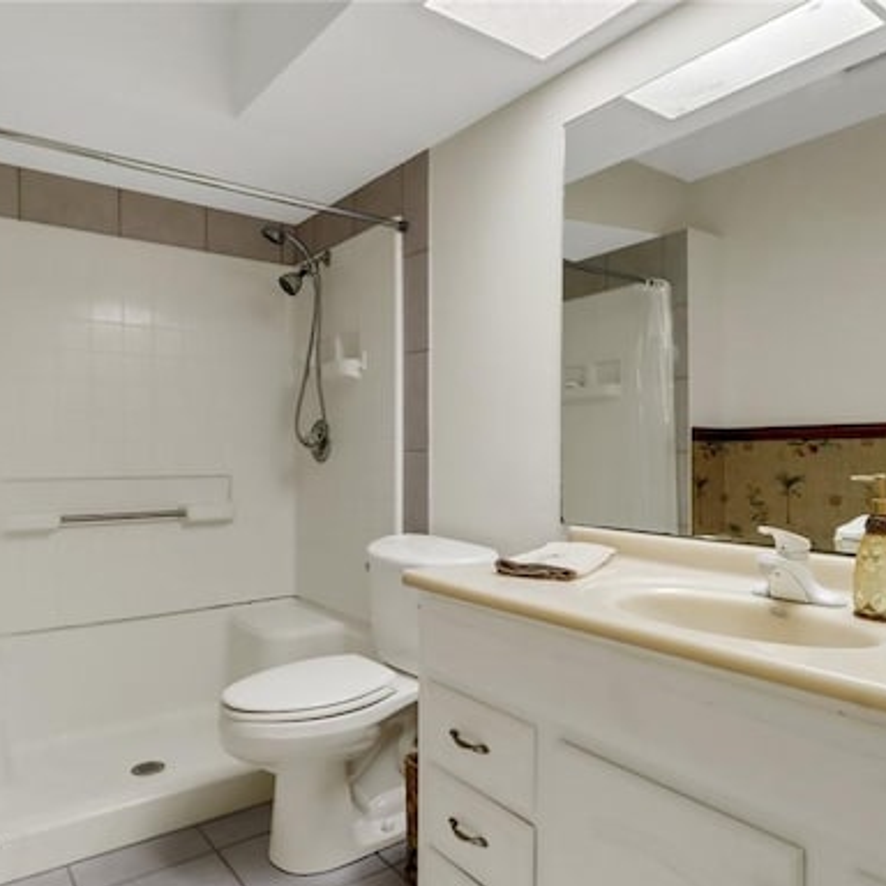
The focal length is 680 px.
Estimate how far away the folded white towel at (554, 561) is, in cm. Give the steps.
Opposite edges: (499, 558), (606, 564)
True size ≈ 22.3 cm
Size in pixels = √((606 - 499)² + (564 - 558)²) = 107 px
Distance = focal length × true size / size in pixels = 680 × 22.3 / 107 = 141.7 cm
